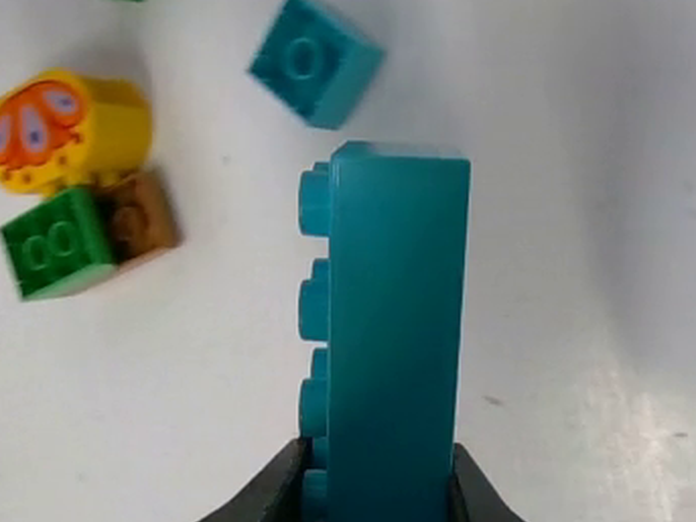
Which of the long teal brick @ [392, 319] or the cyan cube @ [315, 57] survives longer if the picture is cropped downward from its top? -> The long teal brick.
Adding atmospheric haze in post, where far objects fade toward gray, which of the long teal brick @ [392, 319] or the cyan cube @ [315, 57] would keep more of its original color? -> The long teal brick.
